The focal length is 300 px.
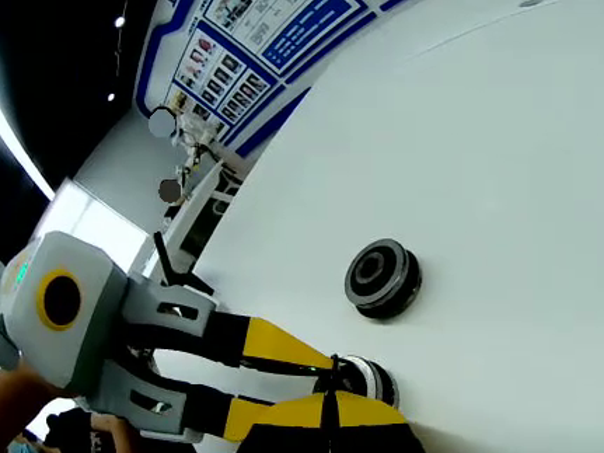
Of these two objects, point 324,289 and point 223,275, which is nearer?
point 324,289

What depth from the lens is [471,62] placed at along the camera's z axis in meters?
0.248

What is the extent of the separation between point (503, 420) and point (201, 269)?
1.840ft

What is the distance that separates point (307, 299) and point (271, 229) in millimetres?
166

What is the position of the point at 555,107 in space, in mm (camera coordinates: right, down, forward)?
(162, -85, 130)

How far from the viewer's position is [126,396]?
113 millimetres

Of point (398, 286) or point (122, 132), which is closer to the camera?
point (398, 286)

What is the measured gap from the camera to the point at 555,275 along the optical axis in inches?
3.49

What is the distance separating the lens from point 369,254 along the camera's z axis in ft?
0.532

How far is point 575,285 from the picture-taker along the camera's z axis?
79 mm

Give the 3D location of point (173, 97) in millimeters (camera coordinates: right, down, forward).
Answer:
(-1705, -1705, 3371)

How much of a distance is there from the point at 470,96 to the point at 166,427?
317 millimetres

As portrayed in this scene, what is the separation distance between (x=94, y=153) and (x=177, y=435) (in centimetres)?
465.4

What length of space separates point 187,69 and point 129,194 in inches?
74.04

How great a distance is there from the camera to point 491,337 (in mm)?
99

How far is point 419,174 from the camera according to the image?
0.206m

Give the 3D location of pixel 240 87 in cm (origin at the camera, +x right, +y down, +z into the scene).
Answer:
(-68.7, -150.5, 292.1)

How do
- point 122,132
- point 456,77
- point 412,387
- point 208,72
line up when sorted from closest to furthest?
point 412,387 → point 456,77 → point 208,72 → point 122,132

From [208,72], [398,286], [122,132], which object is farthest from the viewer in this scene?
[122,132]

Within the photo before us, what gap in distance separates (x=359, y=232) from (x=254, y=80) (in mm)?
3015

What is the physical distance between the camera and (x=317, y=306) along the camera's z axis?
20.7cm

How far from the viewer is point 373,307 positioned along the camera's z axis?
0.144 meters

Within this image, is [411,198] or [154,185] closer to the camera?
[411,198]
